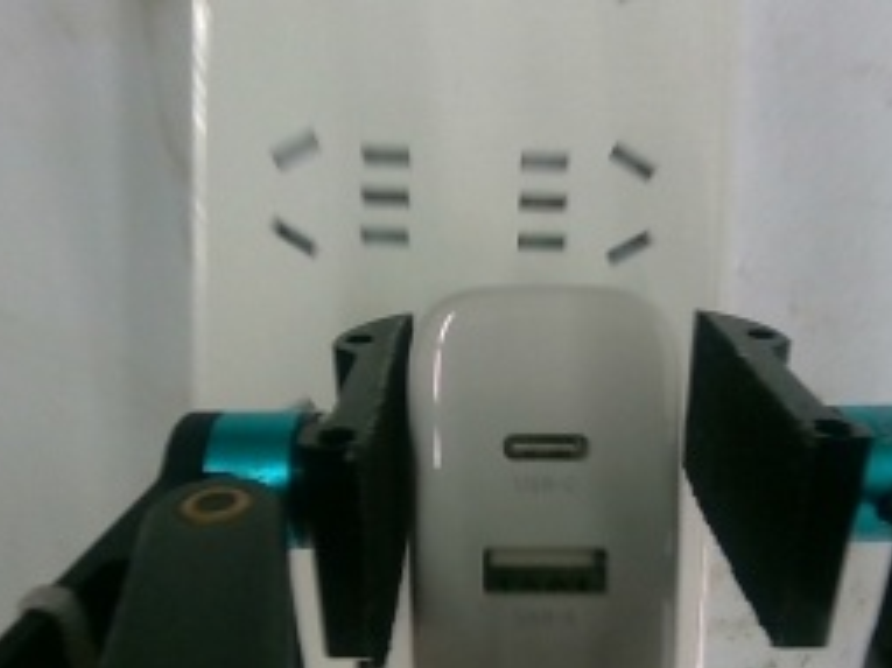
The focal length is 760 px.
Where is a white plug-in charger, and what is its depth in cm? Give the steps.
Position in the image: (540, 358)
Opposite edges: (418, 512), (673, 512)
Apparent size = 673 - 418 = 255 px
Physical size: about 2.9 cm
Distance from the camera = focal length * physical size / apparent size = 760 * 2.9 / 255 = 8.6 cm
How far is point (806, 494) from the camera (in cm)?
7.8
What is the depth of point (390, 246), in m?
0.123
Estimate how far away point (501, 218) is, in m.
0.123
